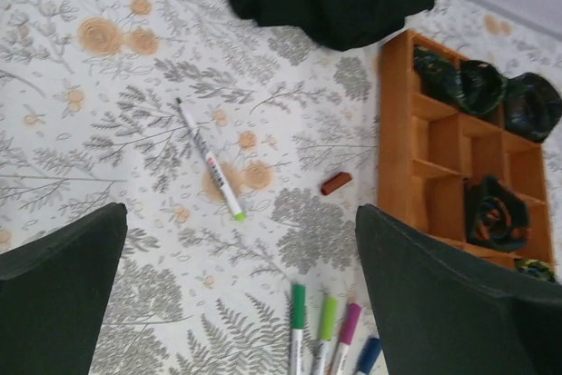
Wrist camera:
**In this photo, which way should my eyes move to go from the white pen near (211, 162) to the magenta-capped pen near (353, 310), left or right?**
right

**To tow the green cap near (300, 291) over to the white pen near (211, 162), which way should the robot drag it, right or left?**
left

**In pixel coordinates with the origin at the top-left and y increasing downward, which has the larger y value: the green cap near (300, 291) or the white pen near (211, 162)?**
the green cap

